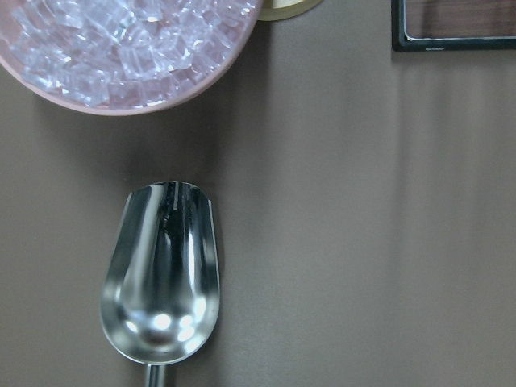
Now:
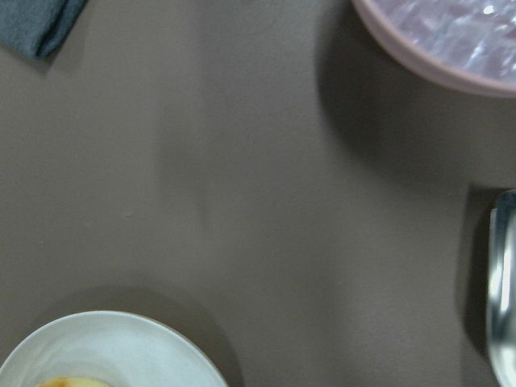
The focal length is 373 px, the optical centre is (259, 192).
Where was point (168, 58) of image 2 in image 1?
out of view
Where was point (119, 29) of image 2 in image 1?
out of view
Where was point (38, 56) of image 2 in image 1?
out of view
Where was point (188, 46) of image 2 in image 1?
out of view
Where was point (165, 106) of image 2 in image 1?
out of view
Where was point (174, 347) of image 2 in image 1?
out of view
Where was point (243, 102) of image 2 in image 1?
out of view
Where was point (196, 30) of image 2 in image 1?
out of view
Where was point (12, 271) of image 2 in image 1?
out of view
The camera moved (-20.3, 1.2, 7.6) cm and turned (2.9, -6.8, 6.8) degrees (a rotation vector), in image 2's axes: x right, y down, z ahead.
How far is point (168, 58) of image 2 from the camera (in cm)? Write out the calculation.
Match in image 1: out of view, so can't triangulate
Depth by eye ≈ 29.8 cm
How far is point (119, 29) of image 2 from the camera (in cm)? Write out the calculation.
Match in image 1: out of view, so can't triangulate
Depth by eye ≈ 30.3 cm
